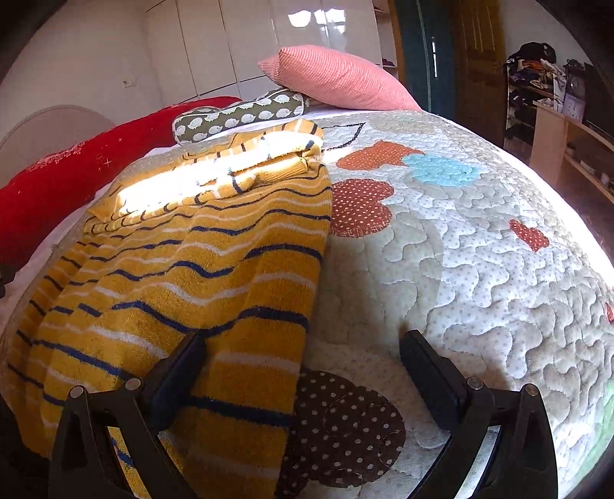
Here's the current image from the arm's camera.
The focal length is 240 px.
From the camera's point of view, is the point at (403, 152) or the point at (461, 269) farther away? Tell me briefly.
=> the point at (403, 152)
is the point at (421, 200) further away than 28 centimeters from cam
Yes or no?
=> no
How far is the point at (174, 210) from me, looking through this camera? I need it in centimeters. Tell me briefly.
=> Roughly 21.8 centimeters.
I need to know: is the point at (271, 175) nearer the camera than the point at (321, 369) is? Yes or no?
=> no
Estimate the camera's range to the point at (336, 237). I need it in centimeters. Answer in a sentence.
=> It's 15.8 centimeters away.
